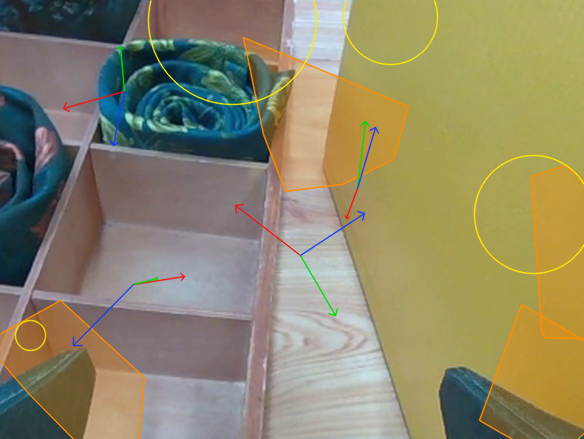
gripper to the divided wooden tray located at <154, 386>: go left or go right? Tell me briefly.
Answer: The divided wooden tray located at <154, 386>? left.
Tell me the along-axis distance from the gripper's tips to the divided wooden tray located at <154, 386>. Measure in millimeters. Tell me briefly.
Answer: It's 49mm.
